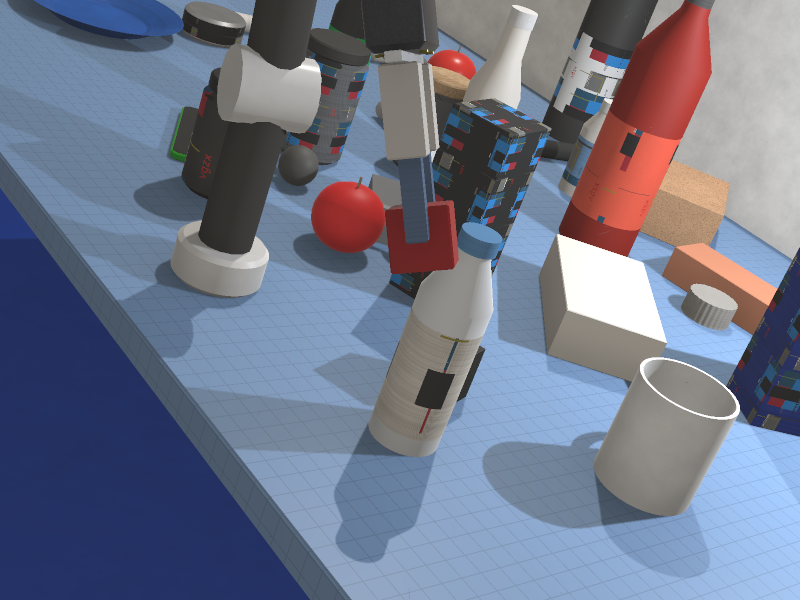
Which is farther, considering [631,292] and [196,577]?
[196,577]

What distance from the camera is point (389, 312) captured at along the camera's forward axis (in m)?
1.069

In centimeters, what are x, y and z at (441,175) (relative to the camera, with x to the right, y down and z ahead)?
(3.7, -11.2, 106.4)

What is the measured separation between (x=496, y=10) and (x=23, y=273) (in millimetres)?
1345

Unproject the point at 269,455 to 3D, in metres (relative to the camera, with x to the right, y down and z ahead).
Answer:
(-0.091, 0.108, 0.820)

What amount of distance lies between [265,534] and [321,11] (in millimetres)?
1313

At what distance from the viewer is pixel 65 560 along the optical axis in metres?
1.981

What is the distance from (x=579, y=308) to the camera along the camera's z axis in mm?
1087

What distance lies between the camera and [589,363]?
1.098 m

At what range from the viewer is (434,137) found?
2.276 ft

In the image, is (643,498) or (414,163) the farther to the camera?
(643,498)

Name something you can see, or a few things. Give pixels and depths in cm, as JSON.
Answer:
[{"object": "plate", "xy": [117, 17], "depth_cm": 154.9}]

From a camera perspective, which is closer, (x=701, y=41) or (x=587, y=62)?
(x=701, y=41)

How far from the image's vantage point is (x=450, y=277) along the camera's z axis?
0.823 m

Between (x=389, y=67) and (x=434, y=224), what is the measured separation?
0.092m

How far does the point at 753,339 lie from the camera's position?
1134 mm

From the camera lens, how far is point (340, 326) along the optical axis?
1.016 m

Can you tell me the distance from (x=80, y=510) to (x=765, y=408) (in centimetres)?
137.9
